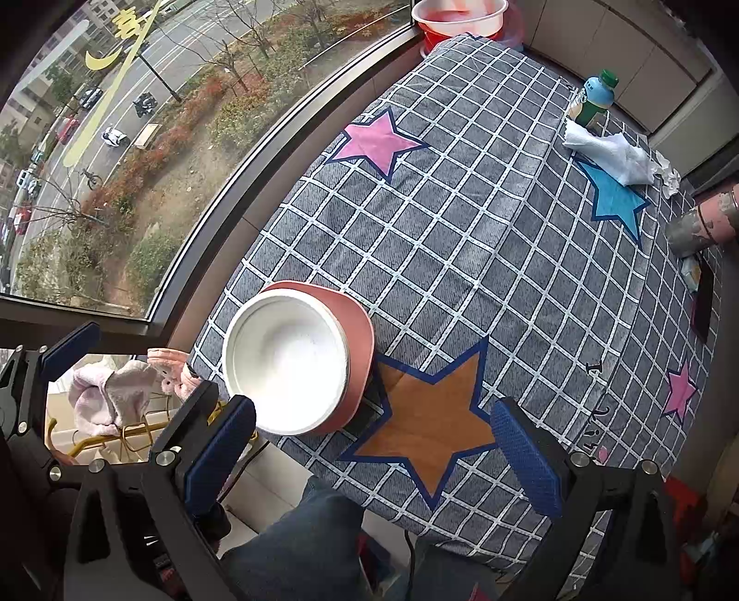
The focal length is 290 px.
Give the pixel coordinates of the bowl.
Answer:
(284, 358)

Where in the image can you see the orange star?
(425, 416)

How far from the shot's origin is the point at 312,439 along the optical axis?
0.332m
